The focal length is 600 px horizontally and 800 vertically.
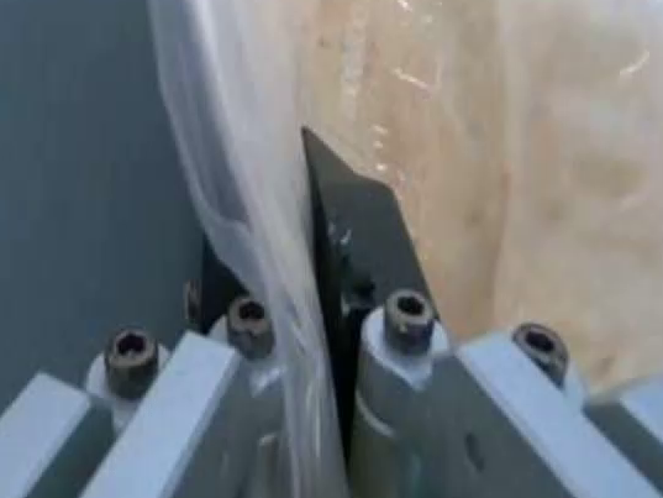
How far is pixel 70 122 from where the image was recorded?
151 mm

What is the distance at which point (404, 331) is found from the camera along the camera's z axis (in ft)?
0.332

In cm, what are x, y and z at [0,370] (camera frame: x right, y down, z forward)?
(-7.7, 2.2, 13.3)

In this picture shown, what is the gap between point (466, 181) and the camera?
0.200m

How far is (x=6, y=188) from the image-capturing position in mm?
140

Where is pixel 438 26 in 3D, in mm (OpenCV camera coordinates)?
(35, -55, 203)

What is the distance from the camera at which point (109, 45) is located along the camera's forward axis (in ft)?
0.527

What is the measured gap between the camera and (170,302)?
156mm

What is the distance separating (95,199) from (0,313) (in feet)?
0.104

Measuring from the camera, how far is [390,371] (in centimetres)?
9.9

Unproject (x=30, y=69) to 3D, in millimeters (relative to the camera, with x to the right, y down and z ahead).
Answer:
(-80, -36, 148)

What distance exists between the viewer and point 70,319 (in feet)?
0.469

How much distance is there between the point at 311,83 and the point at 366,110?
1.9 centimetres

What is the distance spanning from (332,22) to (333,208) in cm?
7.7

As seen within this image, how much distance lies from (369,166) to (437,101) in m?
0.032

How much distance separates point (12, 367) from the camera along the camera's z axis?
0.441 feet

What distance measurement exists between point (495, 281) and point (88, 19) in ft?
0.453
